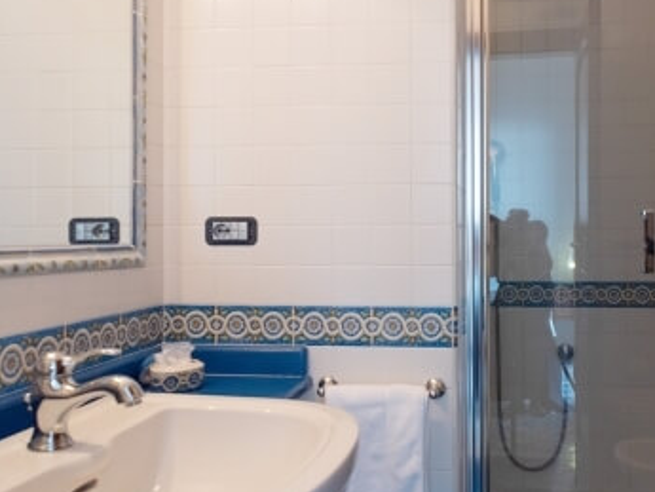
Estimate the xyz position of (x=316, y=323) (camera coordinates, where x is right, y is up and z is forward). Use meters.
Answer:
(-0.02, -0.20, 1.51)

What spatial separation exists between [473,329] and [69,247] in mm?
1067

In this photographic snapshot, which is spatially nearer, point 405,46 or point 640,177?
point 405,46

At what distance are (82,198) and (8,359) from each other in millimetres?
388

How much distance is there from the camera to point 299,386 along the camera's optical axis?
1406 mm

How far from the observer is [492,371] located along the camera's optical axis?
1991 millimetres

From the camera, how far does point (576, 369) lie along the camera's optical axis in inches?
82.3

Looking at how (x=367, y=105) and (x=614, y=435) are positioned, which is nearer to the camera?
(x=367, y=105)

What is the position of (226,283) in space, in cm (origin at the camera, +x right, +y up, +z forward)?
(-26, -10, 157)

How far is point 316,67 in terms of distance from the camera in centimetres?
149

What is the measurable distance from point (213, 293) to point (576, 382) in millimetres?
1417

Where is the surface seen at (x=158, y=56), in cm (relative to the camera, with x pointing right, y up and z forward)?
(-43, 50, 155)

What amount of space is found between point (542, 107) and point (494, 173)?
325mm

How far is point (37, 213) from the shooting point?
1.19 meters

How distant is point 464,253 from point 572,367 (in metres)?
0.86

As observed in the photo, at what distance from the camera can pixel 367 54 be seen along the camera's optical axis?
1452 mm

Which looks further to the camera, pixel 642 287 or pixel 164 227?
pixel 642 287

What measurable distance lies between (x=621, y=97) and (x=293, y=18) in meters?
1.29

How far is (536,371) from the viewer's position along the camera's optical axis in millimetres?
2120

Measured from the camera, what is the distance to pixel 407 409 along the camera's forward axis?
4.60ft

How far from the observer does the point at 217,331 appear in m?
1.57
